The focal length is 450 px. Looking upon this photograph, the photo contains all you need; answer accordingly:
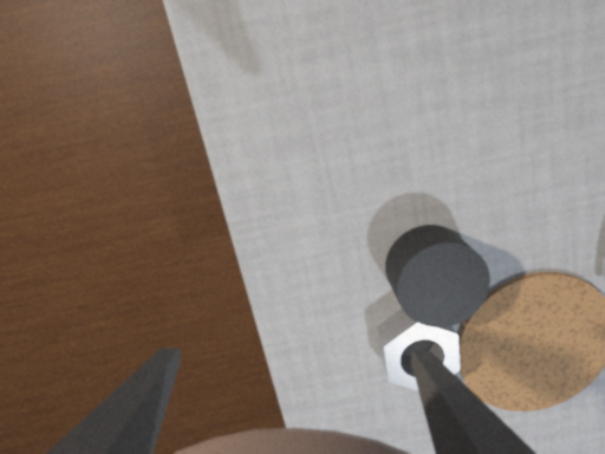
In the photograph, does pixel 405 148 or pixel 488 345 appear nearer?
pixel 405 148

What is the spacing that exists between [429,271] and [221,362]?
4.019 feet

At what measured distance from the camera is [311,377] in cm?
26.0

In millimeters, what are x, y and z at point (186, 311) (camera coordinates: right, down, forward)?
(-333, 242, 1276)

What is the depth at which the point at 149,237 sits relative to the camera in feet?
3.939

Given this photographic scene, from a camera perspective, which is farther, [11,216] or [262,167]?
[11,216]

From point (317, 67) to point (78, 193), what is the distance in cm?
111.6

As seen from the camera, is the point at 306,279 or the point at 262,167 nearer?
the point at 262,167

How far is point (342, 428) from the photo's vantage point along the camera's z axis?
0.273 m

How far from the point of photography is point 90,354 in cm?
130.7

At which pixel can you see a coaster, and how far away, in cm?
(534, 342), 25.4 cm

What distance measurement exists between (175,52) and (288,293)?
977mm

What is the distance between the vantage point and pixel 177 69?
1070mm

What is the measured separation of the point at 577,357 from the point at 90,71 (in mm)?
1136

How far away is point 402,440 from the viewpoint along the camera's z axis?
27.8cm

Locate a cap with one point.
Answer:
(436,276)

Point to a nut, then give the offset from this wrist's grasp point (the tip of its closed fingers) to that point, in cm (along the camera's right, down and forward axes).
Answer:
[407,332], offset (5.6, 1.8, 10.2)

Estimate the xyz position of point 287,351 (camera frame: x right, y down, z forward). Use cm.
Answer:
(-0.8, 7.1, 25.4)

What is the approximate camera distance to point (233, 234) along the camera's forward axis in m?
0.231

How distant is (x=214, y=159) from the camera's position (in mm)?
218
